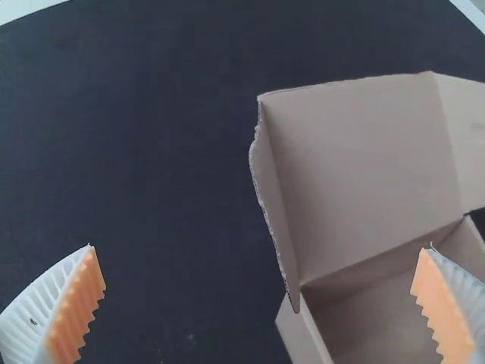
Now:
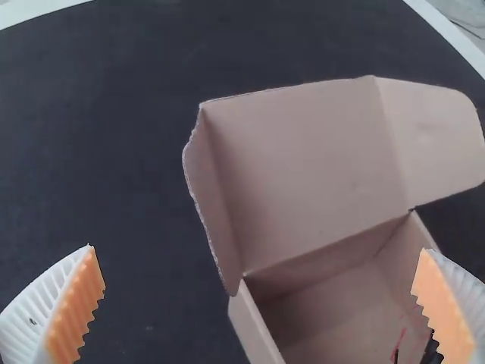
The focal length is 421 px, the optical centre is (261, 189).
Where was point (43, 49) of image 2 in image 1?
[71, 36]
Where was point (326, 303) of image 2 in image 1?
[376, 309]
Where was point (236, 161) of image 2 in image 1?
[296, 160]
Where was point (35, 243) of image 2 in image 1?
[63, 242]
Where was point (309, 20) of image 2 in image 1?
[349, 13]
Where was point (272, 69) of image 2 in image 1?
[315, 61]
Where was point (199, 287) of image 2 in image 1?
[245, 292]
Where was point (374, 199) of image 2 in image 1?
[433, 202]
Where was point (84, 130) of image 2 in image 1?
[117, 121]
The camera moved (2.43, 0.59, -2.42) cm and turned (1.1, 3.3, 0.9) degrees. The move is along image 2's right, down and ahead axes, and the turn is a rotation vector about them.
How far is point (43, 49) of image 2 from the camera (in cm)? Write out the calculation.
Same point in image 1: (71, 36)
Lens distortion: too large to triangulate
Depth by eye ~ 55.8 cm
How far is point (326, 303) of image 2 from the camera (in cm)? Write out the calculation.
Same point in image 1: (376, 309)
Lens distortion: too large to triangulate
Depth by eye ~ 38.8 cm
